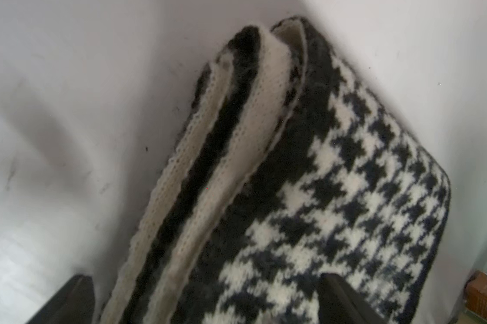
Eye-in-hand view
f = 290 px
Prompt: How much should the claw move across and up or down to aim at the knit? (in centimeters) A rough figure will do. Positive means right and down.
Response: (3, -1)

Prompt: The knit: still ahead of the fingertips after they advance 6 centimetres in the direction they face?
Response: no

